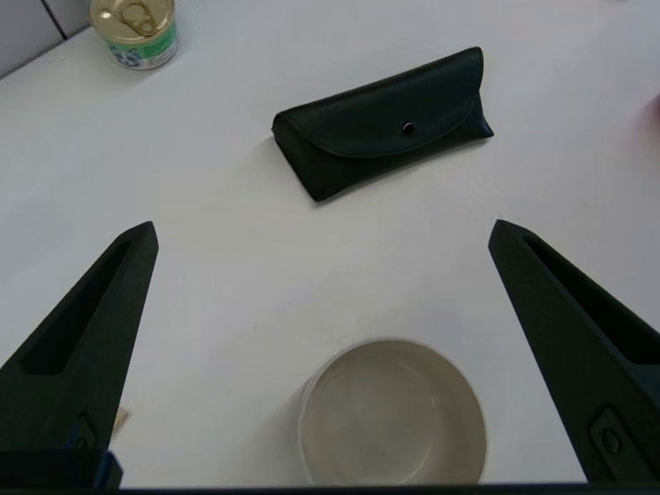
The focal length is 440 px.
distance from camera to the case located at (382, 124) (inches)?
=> 13.1 in or so.
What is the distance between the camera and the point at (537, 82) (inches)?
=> Around 16.1 in.
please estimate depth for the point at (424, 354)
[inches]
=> It's roughly 11.1 in from the lens.
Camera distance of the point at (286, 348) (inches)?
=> Estimated at 12.4 in.
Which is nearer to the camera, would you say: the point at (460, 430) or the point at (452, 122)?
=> the point at (460, 430)
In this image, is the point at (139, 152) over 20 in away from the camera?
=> no
